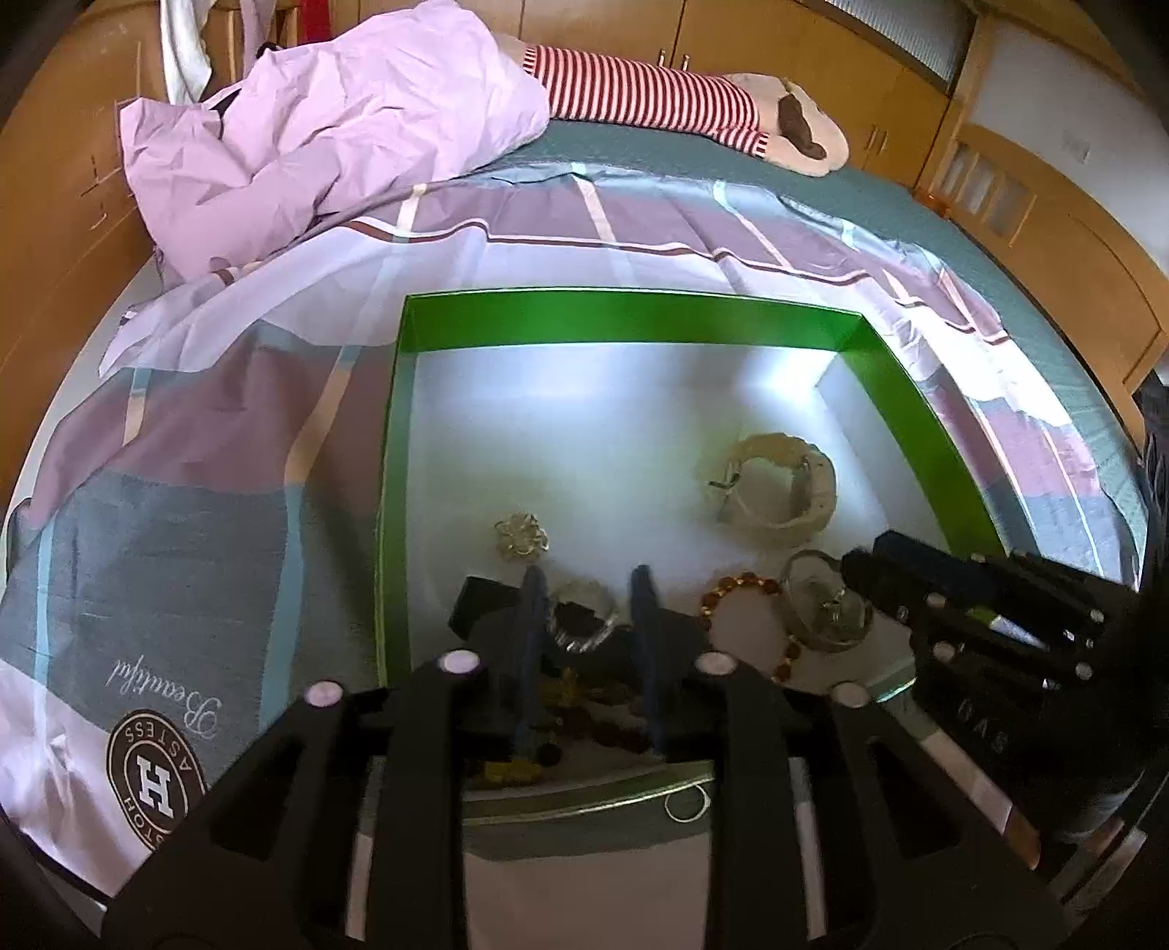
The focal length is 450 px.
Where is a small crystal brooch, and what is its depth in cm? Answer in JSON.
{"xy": [521, 537], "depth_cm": 19.7}
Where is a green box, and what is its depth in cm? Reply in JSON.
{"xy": [627, 311], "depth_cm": 21.7}
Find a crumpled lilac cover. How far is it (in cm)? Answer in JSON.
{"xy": [329, 123], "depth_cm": 31.5}
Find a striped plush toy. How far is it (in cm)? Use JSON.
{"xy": [657, 96], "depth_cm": 67.0}
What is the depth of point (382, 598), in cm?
11.1
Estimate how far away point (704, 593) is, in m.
0.199
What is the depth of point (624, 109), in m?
0.686
